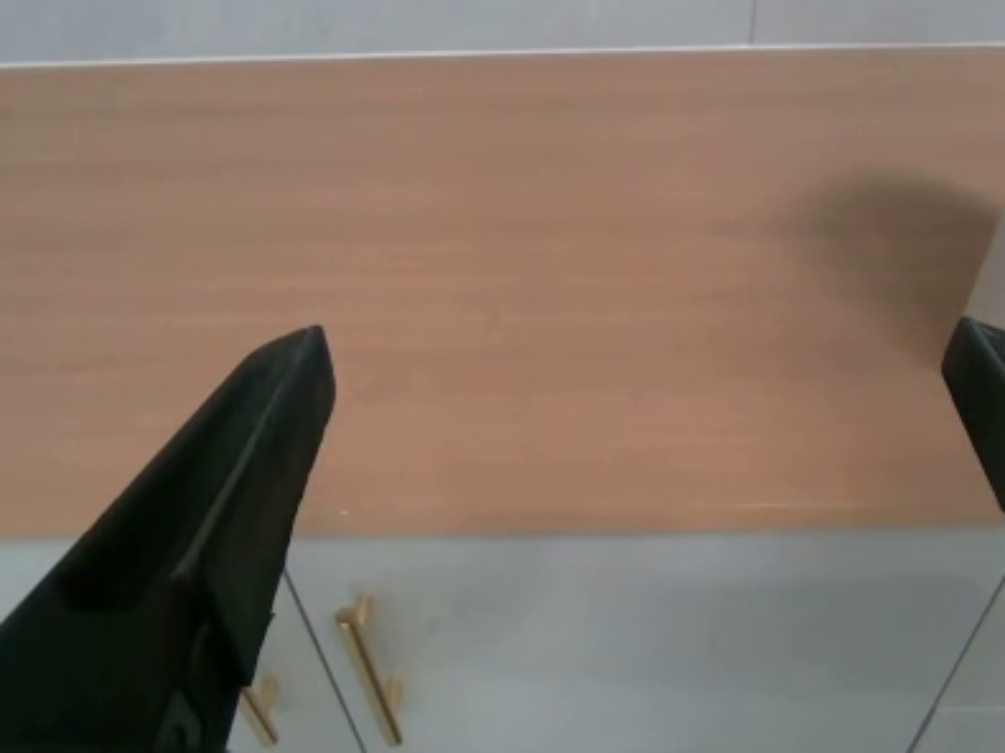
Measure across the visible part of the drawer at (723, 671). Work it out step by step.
True size ~ 39.5 cm
Edge pixels: (333, 678), (949, 668)
Size in the image = sqrt((949 - 333)**2 + (678 - 668)**2) = 616 px
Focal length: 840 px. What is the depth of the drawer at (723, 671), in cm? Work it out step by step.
Depth = focal length * true size / size in the image = 840 * 39.5 / 616 = 53.9 cm
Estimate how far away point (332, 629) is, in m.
0.480
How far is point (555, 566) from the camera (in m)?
0.438
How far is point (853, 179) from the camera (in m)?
0.640
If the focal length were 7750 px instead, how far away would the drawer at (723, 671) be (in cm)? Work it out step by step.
Depth = focal length * true size / size in the image = 7750 * 39.5 / 616 = 497.0 cm
